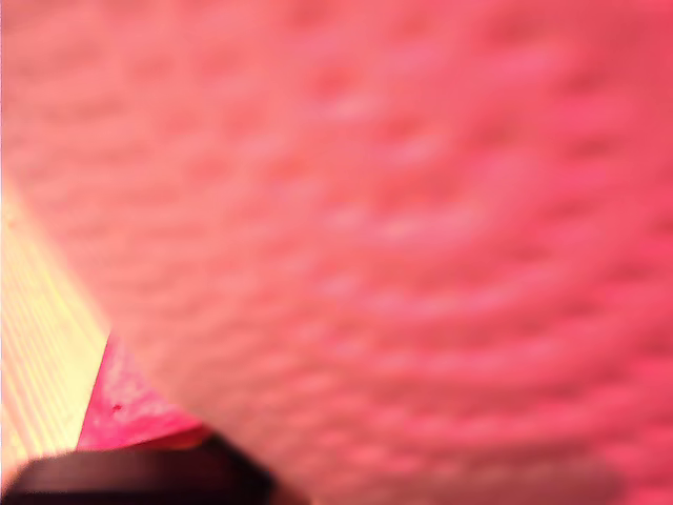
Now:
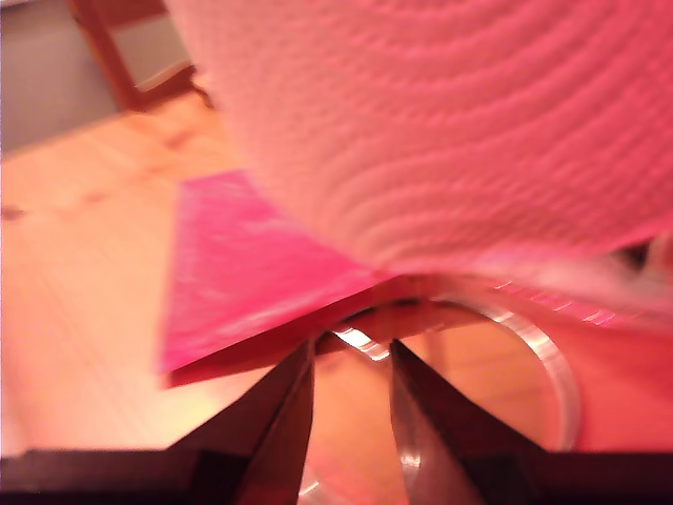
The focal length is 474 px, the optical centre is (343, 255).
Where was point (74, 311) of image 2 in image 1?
[20, 356]
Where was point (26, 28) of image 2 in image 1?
out of view
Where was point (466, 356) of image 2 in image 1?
hidden
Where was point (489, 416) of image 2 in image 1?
on the gripper
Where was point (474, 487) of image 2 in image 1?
on the gripper
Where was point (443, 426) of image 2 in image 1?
on the gripper
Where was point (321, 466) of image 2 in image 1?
out of view
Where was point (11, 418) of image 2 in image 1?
out of view
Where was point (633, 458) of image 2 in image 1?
on the gripper
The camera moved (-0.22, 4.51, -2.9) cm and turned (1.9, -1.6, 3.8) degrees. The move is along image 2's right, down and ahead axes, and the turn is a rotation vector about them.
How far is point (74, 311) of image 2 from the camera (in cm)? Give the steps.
In image 1: (20, 356)
Lens distortion: small
With the camera's turn undone = (20, 356) rotated by (-1.9, 1.6, -3.8) degrees = (44, 391)
Disparity in y = 391 − 311 = 80 px
Pixels from centre = 391 − 255 = 136 px
Depth = (focal length × move down − pixels from centre × move ahead) ÷ disparity = (474 × 4.51 − 136 × (-2.9)) ÷ 80 = (2137.74 − (-394.4)) ÷ 80 = 2532.14 ÷ 80 = 31.7 cm
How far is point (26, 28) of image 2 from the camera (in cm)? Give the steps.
In image 1: out of view, so can't triangulate
Estimated depth ≈ 132.5 cm
